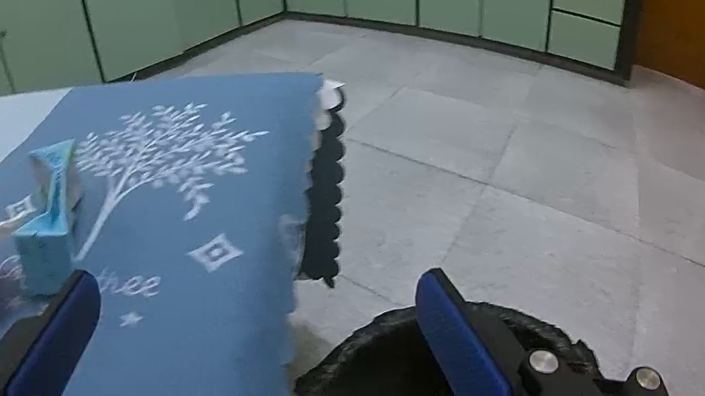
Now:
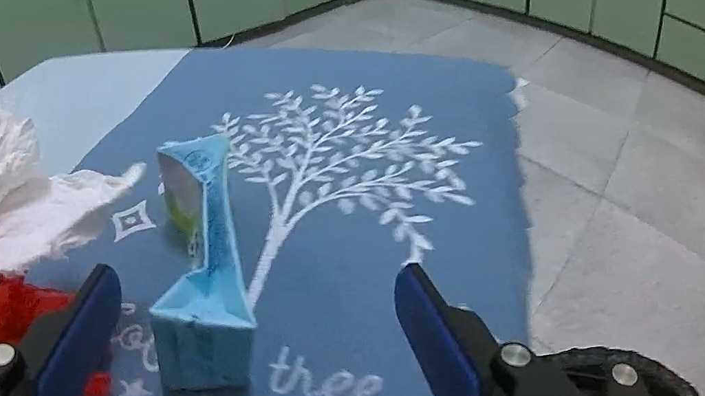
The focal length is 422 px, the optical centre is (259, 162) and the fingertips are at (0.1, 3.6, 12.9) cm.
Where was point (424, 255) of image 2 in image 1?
[201, 207]
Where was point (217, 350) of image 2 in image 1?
[49, 254]
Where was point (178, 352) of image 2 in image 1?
[29, 260]
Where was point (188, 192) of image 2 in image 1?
[48, 179]
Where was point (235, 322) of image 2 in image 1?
[57, 233]
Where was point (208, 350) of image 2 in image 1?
[45, 255]
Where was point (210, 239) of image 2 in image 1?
[53, 198]
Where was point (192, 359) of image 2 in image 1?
[38, 264]
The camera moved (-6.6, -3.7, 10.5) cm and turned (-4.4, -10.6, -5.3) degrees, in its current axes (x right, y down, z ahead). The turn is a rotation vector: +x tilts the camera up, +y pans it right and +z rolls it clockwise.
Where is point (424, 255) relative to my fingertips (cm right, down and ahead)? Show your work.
In image 1: (201, 207)
Lens distortion: too large to triangulate
Depth by eye ≈ 18.8 cm
Right of the camera ≈ 7.9 cm
Down from the camera ≈ 4.4 cm
Offset = (right, down, depth) - fingertips = (7.9, 4.4, 18.8) - (0.1, 3.6, 12.9) = (7.8, 0.8, 5.9) cm
Would closing now pinch that exact spot? no
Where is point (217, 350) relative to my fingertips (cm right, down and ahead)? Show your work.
In image 1: (49, 254)
Lens distortion: significant, but it mostly cancels in the depth
With the camera's turn undone = (49, 254) rotated by (4.4, 10.6, 5.3) degrees = (135, 201)
Disparity in y = 201 - 350 = -149 px
Pixels from centre = 201 - 162 = 39 px
Depth = (focal length × move down - pixels from centre × move ahead) / disparity = (422 × (-3.7) - 39 × 10.5) / (-149) = (-1561.4 - 409.5) / (-149) = -1970.9 / (-149) = 13.2 cm
Right of the camera ≈ -1.4 cm
Down from the camera ≈ 6.4 cm
Offset = (right, down, depth) - fingertips = (-1.4, 6.4, 13.2) - (0.1, 3.6, 12.9) = (-1.5, 2.8, 0.3) cm
Would closing now pinch that exact spot? no
